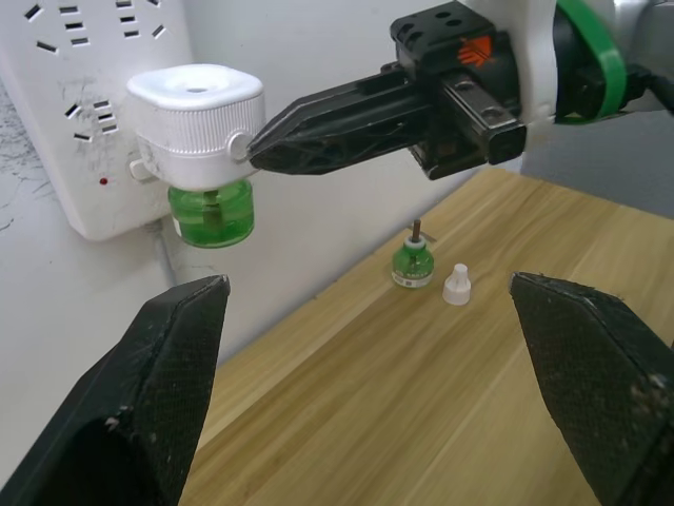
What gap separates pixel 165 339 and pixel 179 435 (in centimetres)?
1.7

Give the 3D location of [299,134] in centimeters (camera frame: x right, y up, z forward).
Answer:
(-1.4, 4.5, 15.9)

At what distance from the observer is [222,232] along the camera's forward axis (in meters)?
0.218

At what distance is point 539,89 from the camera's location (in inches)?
5.79

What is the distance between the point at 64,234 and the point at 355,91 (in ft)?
0.606

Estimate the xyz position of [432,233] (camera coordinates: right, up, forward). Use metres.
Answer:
(0.120, 0.022, 0.519)

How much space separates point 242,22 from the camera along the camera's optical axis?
10.42 inches

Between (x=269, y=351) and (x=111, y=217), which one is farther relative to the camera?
(x=269, y=351)

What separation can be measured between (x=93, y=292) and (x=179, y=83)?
0.151 meters

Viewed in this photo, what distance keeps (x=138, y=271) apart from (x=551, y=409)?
0.261 meters

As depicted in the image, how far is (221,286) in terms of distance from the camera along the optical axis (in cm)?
9.7

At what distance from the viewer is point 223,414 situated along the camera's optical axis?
34.2cm

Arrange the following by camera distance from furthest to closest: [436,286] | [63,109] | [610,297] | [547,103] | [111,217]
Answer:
[436,286] → [111,217] → [63,109] → [547,103] → [610,297]

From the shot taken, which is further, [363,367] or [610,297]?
[363,367]

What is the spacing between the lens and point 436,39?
0.145 metres

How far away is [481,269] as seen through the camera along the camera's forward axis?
0.466 m

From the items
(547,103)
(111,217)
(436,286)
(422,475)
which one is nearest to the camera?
(547,103)

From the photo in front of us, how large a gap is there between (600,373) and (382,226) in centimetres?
44.3

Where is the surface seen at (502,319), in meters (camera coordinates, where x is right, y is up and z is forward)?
(0.165, -0.068, 0.408)

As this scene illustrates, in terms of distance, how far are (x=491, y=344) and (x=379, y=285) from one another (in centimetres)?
12.9

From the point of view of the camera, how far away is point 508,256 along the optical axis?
0.480 meters

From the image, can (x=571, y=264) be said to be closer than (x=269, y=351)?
No

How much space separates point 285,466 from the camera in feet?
1.005
